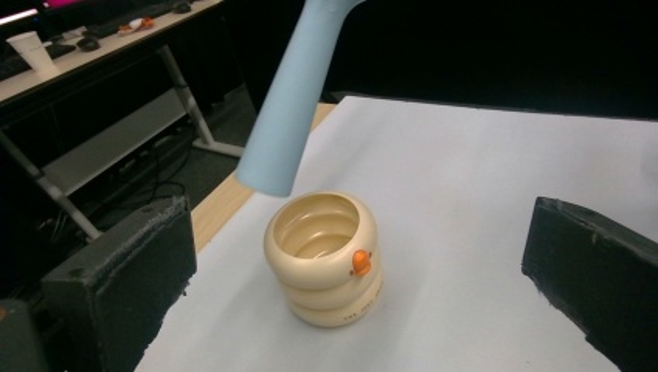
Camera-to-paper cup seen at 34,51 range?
38.1 inches

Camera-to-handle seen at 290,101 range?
6.6 inches

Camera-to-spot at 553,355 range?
10.8 inches

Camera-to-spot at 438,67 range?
25.5 inches

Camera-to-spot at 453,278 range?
13.4 inches

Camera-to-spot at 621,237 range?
2.5 inches

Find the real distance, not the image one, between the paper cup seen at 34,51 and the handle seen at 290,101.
47.4 inches

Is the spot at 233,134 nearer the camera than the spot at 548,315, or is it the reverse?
The spot at 548,315

